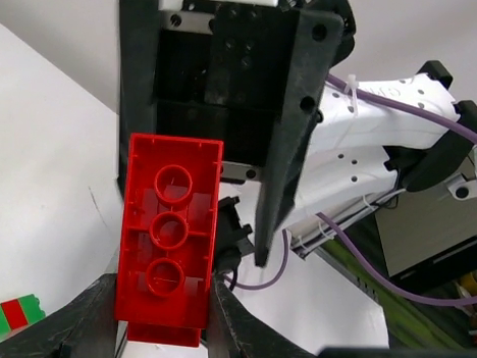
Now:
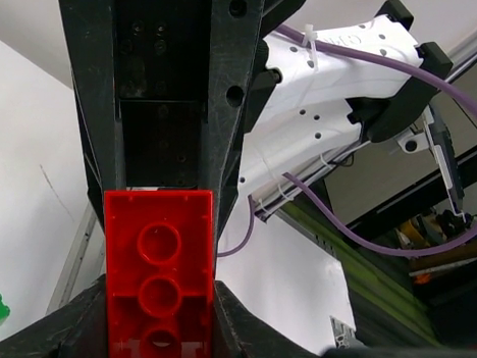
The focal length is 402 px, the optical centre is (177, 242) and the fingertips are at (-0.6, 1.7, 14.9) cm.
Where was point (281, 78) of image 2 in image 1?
[322, 118]
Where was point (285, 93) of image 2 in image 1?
[326, 133]
